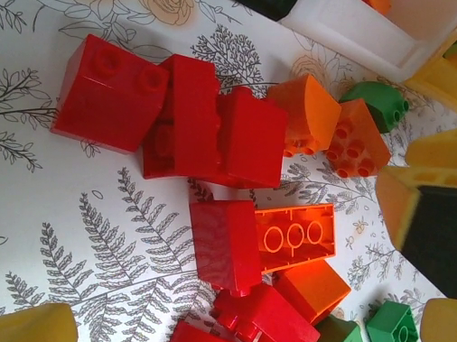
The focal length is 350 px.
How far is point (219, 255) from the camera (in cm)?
15.8
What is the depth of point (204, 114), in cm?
14.4
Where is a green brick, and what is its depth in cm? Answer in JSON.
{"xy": [392, 329], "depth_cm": 24.6}
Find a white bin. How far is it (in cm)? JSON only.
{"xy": [394, 43], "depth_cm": 22.3}
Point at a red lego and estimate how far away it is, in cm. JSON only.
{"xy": [113, 93], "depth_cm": 12.5}
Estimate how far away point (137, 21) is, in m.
0.160
